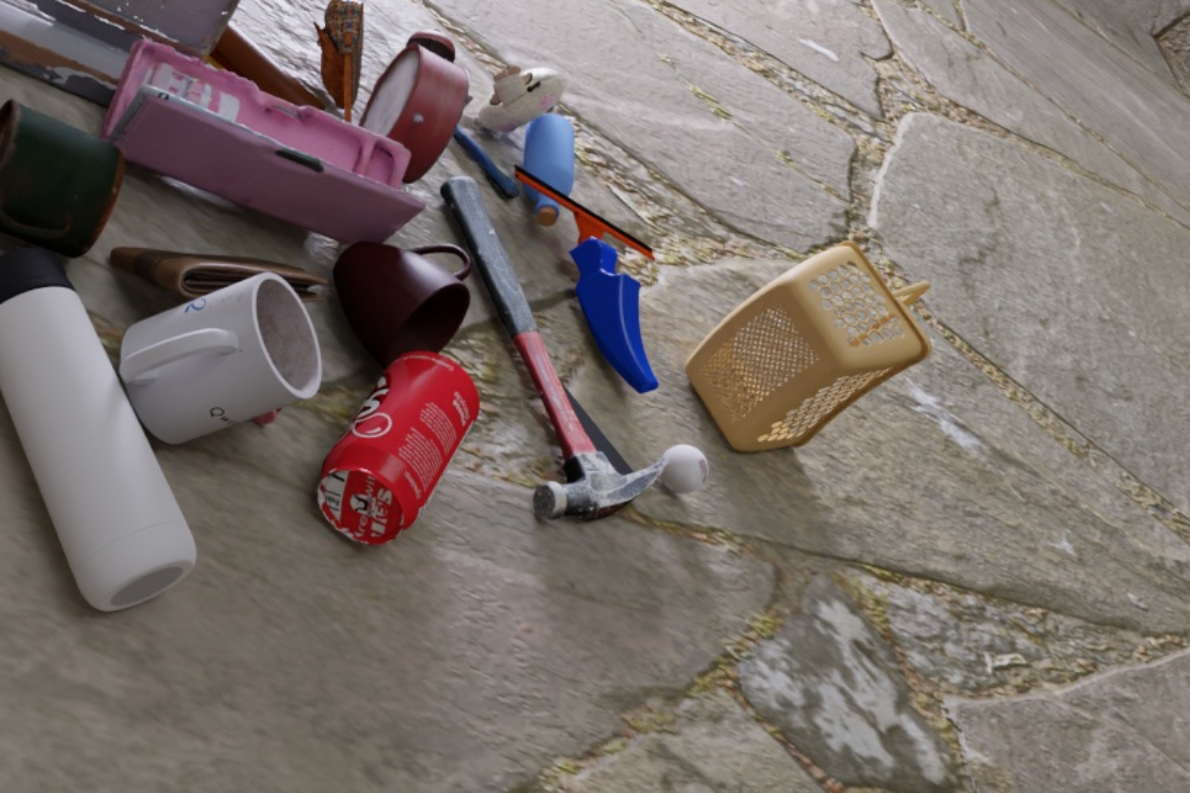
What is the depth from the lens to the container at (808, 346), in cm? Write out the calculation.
Edges: (719, 430), (926, 283)
Actual span parallel to the image plane ≈ 22.9 cm
Span in the image = √((926 - 719)² + (430 - 283)²) = 254 px
Focal length ≈ 1340 px
Distance = focal length × actual span / span in the image = 1340 × 22.9 / 254 = 120.8 cm
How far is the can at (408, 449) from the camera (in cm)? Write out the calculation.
Edges: (451, 358), (340, 534)
Actual span parallel to the image plane ≈ 14.5 cm
Span in the image = √((451 - 340)² + (534 - 358)²) = 208 px
Distance = focal length × actual span / span in the image = 1340 × 14.5 / 208 = 93.4 cm
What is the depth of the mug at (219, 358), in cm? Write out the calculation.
Edges: (128, 399), (314, 326)
Actual span parallel to the image plane ≈ 12.4 cm
Span in the image = √((314 - 128)² + (399 - 326)²) = 200 px
Distance = focal length × actual span / span in the image = 1340 × 12.4 / 200 = 83.1 cm
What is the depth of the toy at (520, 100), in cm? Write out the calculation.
Edges: (477, 122), (563, 78)
Actual span parallel to the image plane ≈ 9.2 cm
Span in the image = √((563 - 477)² + (122 - 78)²) = 97 px
Distance = focal length × actual span / span in the image = 1340 × 9.2 / 97 = 127.1 cm
